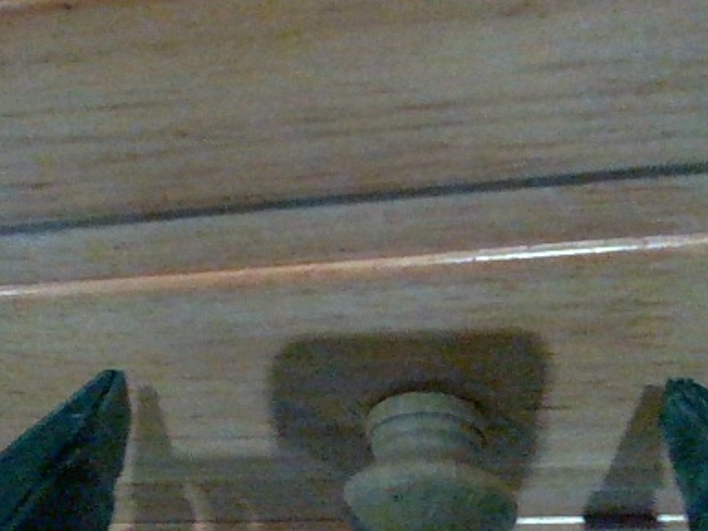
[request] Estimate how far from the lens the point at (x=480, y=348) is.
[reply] 102 millimetres.
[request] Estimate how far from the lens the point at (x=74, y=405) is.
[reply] 86 millimetres.
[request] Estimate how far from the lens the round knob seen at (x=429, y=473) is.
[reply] 98 millimetres.
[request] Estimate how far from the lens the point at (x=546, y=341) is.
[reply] 101 millimetres.
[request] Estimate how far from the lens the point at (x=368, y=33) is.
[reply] 71 millimetres.
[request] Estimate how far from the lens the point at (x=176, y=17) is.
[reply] 70 millimetres.
